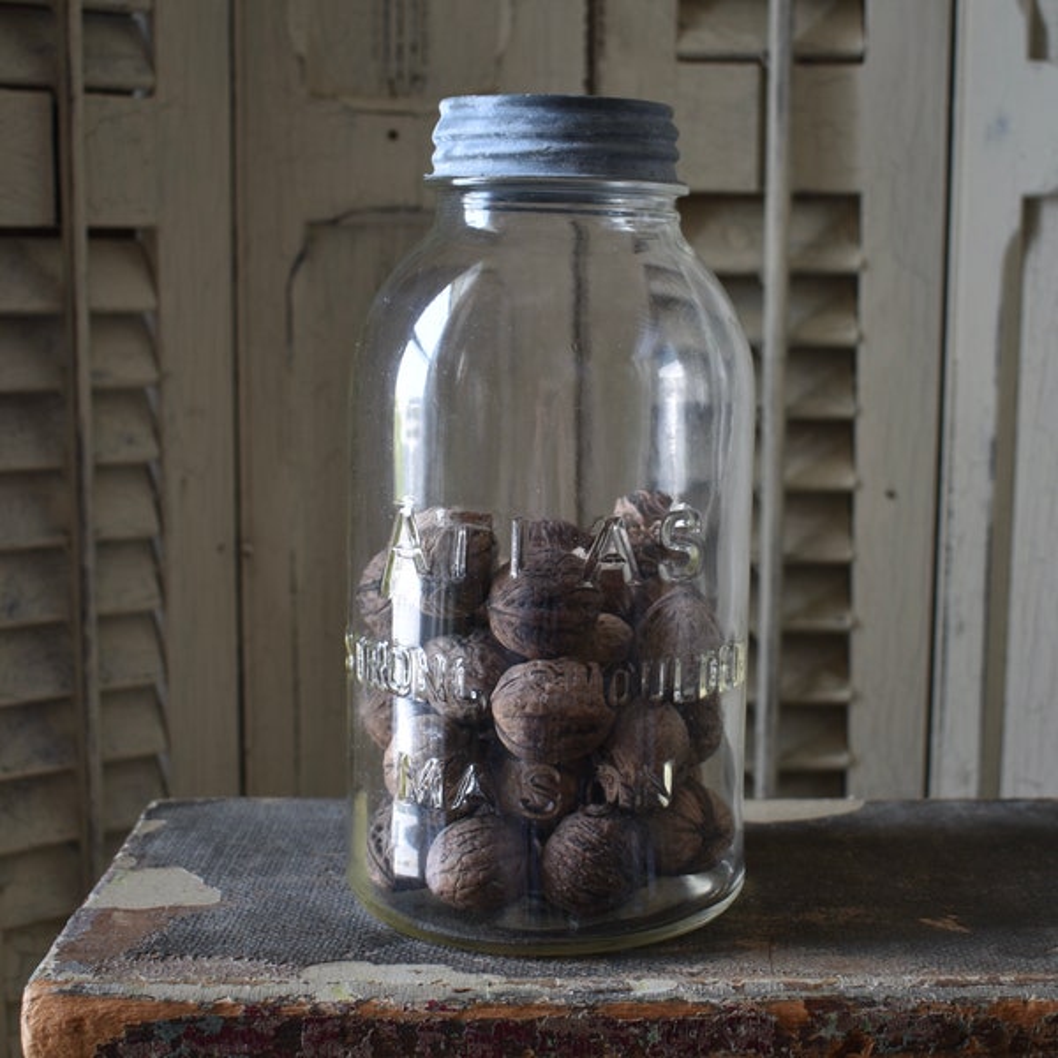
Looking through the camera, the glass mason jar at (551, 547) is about 68.1 cm away.
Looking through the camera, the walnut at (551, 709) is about 66.3 cm away.
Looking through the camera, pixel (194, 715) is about 99.2 cm away.
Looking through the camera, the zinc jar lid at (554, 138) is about 66.5 cm away.
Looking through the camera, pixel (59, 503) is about 94.1 cm away.
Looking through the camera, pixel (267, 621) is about 100.2 cm away.
